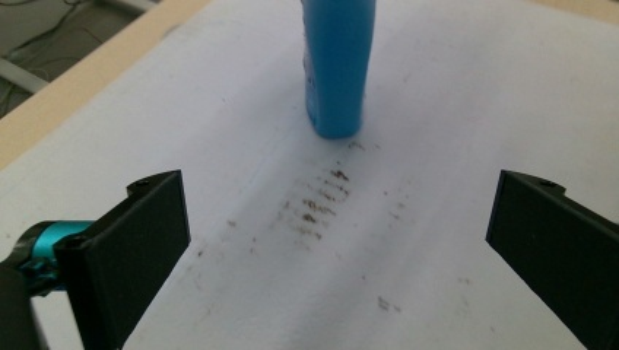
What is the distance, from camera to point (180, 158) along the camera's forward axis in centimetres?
28.1

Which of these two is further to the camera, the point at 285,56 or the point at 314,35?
the point at 285,56

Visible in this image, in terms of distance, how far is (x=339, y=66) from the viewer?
0.209m

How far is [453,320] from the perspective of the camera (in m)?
0.206

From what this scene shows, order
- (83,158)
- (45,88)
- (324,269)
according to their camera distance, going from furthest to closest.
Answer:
(45,88) → (83,158) → (324,269)

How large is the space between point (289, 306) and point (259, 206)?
0.080 meters

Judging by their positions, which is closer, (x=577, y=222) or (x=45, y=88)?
(x=577, y=222)

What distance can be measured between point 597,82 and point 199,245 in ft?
1.274

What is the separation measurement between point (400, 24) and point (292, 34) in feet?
0.399

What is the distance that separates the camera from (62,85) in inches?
14.47

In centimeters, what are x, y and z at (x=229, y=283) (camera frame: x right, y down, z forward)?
(-5.7, 7.7, 22.5)

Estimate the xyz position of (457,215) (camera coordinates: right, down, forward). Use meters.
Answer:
(0.113, 0.031, 0.241)

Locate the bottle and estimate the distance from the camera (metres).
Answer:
[336, 66], 0.209 metres

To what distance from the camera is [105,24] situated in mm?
1462

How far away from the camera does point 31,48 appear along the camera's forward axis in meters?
1.399

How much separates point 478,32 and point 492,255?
24.7 centimetres

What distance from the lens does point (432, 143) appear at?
0.900 feet

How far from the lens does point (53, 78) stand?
4.264 feet
